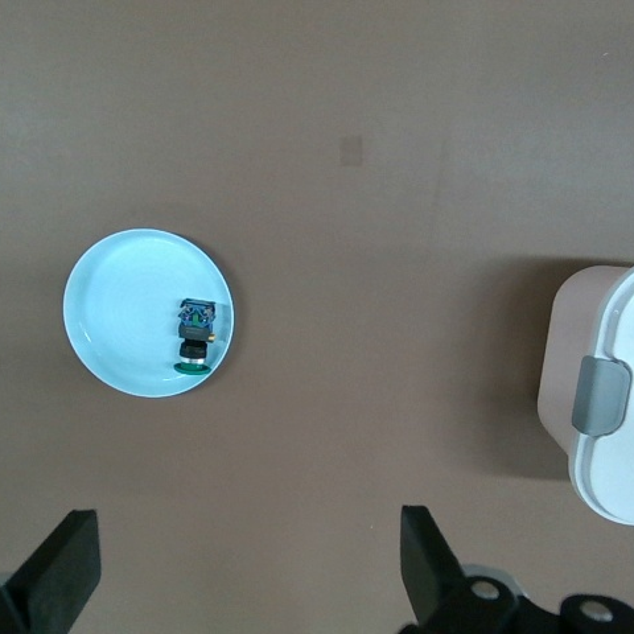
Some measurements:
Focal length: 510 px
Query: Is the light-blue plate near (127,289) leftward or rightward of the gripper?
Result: Left for the light-blue plate near (127,289).
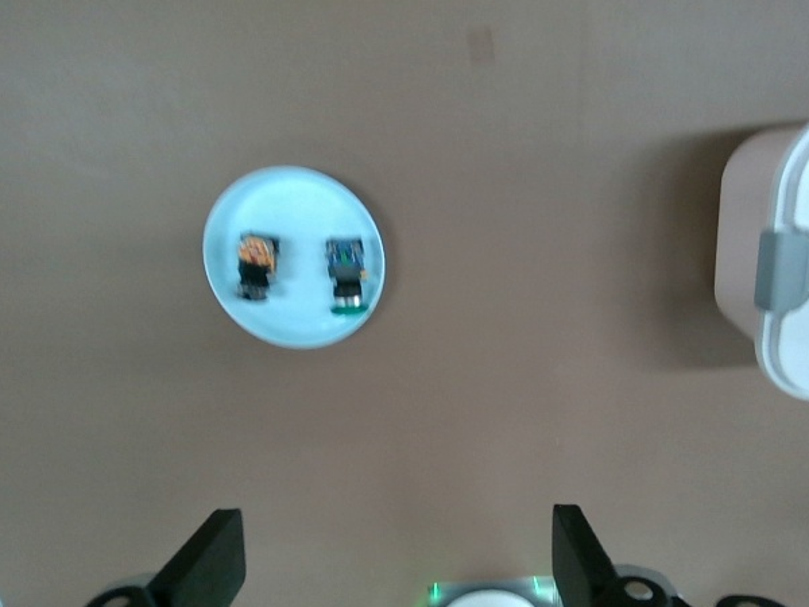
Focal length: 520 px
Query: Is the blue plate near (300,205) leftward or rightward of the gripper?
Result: Left for the blue plate near (300,205).
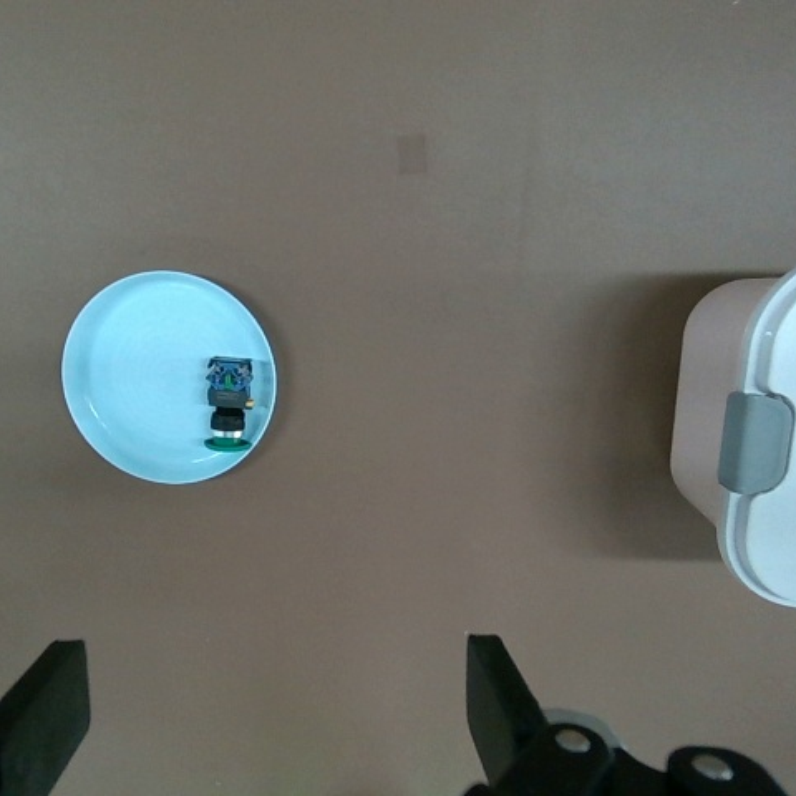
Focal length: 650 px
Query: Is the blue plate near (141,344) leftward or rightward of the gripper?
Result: Left for the blue plate near (141,344).
